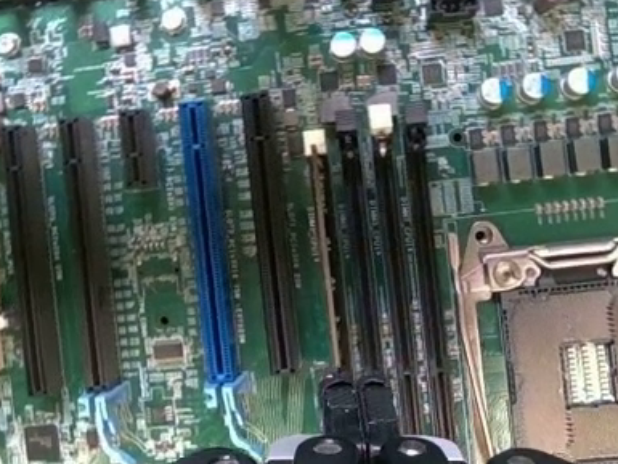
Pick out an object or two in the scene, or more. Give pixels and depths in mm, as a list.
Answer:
- ram [321,264]: 206 mm
- empty processor socket [588,366]: 200 mm

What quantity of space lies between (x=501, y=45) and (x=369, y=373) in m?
0.11

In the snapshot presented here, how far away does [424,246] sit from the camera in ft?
0.65

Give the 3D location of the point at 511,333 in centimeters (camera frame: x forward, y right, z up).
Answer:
(20.1, 6.4, -3.2)

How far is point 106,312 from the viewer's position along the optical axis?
0.21 meters

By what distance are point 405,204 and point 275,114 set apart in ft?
0.17

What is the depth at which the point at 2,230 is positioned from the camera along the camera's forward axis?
0.706ft

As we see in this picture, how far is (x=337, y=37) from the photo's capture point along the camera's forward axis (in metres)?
0.20

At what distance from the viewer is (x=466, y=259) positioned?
20.2 centimetres

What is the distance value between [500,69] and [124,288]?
143mm

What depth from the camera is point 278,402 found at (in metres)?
0.21

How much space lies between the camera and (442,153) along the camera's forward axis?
0.669ft

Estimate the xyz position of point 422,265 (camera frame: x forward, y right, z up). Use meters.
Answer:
(0.199, 0.036, -0.011)

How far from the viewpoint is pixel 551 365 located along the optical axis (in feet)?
0.66

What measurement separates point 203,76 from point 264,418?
115 mm
